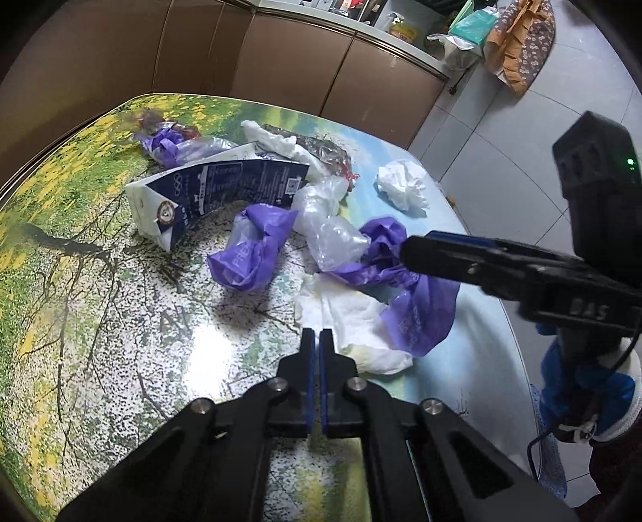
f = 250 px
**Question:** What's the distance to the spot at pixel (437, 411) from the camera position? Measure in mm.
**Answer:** 63 millimetres

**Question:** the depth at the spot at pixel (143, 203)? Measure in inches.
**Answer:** 3.7 inches

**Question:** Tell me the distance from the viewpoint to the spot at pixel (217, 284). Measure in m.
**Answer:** 0.135 metres

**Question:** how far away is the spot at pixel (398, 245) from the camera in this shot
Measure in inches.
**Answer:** 5.5 inches

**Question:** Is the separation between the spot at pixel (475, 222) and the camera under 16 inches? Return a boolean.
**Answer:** False

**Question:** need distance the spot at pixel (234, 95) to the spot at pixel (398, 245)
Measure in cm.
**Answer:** 118.9 centimetres

